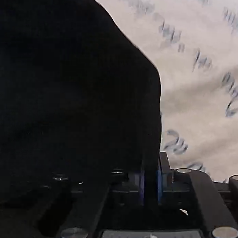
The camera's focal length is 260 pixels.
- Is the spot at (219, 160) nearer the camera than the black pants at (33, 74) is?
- yes
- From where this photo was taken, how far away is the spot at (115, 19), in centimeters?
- Roughly 29.1 cm.
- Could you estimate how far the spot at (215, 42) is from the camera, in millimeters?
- Roughly 234 mm from the viewpoint.
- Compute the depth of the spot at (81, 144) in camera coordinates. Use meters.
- Roughly 0.180 m.
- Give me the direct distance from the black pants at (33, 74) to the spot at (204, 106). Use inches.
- My estimate is 6.1 in.
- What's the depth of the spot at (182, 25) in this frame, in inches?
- Around 10.1 in.
